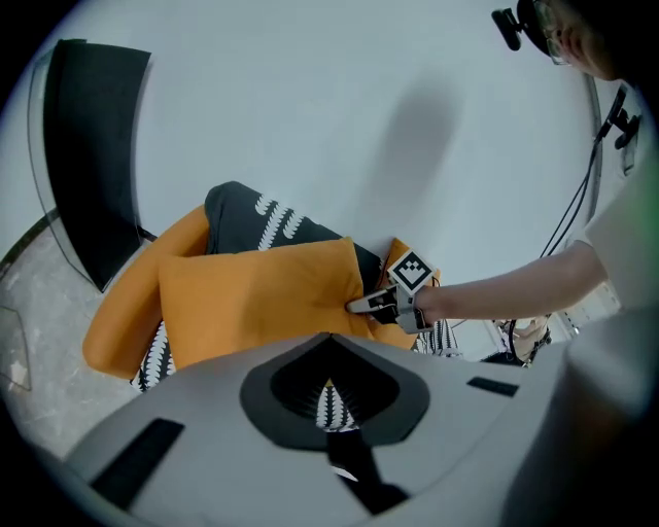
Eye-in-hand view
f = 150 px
1. So how far is the point at x=206, y=148 from the point at x=276, y=227?
a: 29.7 inches
b: 16.0 inches
b: 16.0 inches
2. Which is more close to camera, the point at x=331, y=390 or the point at x=232, y=249?
a: the point at x=331, y=390
b: the point at x=232, y=249
a: the point at x=331, y=390
3. What's the distance from my viewpoint to the point at x=438, y=348?
a: 33.9 inches
b: 54.4 inches
c: 140.0 inches
d: 87.3 inches
a: 33.9 inches
4. Work out how far the point at x=206, y=148 is from the camera's viewpoint.
a: 4.2 inches
b: 2.1 inches
c: 8.1 inches
d: 15.8 inches
d: 15.8 inches
5. Estimate the camera's range to the point at x=428, y=152.
a: 3.7 inches
b: 16.9 inches
c: 7.9 inches
b: 16.9 inches
